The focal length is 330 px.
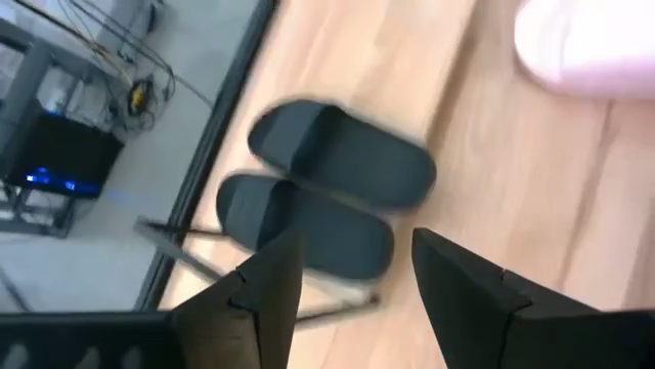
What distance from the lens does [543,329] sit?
0.051 m

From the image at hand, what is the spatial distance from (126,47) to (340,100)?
8.652 ft

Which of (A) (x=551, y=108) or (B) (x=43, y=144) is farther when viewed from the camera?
(B) (x=43, y=144)

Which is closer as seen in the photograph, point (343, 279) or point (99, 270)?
point (343, 279)

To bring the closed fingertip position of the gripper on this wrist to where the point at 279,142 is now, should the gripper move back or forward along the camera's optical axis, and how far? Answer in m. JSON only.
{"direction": "forward", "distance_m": 0.249}

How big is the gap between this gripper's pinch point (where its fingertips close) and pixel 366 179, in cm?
22.5

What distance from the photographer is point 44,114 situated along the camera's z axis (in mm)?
1861

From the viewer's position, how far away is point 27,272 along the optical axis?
2.345 meters

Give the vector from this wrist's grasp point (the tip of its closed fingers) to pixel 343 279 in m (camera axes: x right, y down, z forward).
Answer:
(0.002, 0.068, 0.206)

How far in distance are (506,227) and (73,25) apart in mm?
2927

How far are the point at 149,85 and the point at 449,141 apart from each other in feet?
7.690

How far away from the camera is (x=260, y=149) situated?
1.277ft

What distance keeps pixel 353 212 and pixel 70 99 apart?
2.621 meters

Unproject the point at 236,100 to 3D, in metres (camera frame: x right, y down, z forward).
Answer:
(-0.155, -0.143, 0.548)

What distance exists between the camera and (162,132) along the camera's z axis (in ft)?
6.621

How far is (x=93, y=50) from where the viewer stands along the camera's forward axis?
224.5 centimetres

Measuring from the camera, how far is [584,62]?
307 millimetres

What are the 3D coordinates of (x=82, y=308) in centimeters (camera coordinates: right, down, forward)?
(-147.5, 71.6, 194.9)

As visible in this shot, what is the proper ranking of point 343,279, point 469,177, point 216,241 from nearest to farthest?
point 343,279, point 469,177, point 216,241

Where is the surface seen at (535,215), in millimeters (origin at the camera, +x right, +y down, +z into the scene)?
(200, 27, 320)

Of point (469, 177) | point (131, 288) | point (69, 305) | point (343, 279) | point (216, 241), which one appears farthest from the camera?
point (69, 305)

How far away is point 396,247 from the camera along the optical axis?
0.375 metres

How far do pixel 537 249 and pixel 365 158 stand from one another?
0.609 feet

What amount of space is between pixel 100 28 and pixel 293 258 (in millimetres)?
3088

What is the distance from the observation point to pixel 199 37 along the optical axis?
2.103 metres

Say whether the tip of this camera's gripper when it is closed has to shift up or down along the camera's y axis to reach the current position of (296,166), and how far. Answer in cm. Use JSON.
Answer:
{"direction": "up", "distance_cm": 4.1}
